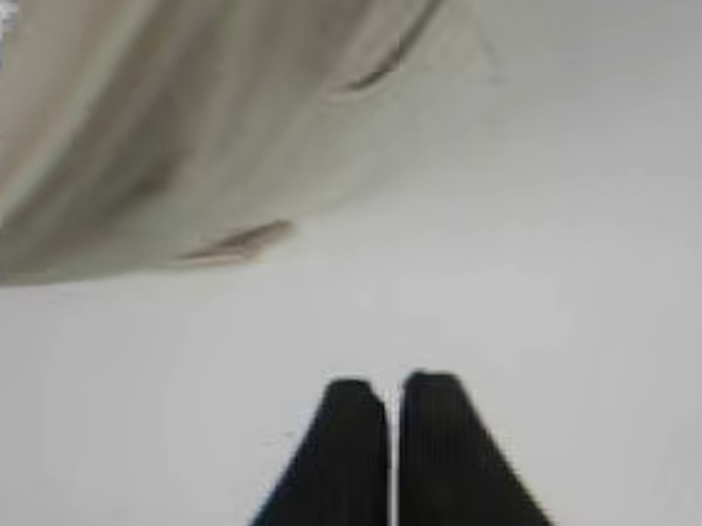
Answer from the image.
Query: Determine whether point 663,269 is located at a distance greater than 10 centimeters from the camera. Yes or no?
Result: Yes.
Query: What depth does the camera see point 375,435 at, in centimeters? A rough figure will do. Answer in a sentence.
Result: Measured from the camera, point 375,435 is 10 centimeters away.
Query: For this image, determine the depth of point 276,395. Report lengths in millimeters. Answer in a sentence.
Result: The range from the camera to point 276,395 is 275 millimeters.
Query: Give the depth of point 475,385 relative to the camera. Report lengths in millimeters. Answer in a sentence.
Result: From where the picture was taken, point 475,385 is about 263 millimeters away.
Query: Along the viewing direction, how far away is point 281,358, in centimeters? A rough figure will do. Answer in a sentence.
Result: In camera coordinates, point 281,358 has a depth of 27 centimeters.
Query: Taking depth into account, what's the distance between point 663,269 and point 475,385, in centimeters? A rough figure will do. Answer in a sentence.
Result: Taking depth into account, point 663,269 and point 475,385 are 5 centimeters apart.
